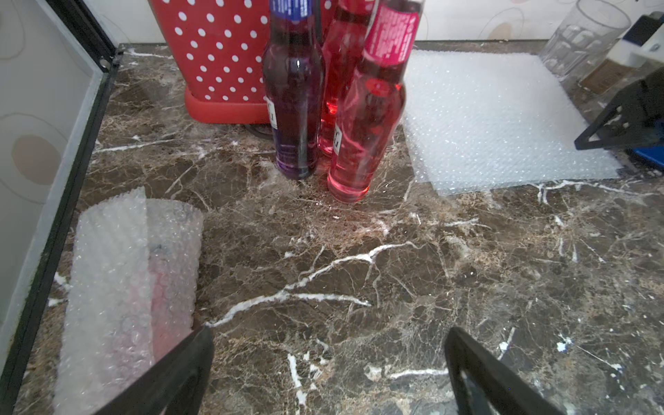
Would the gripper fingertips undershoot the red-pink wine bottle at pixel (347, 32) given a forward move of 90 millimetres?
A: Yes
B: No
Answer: A
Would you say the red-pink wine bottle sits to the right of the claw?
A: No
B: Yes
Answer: B
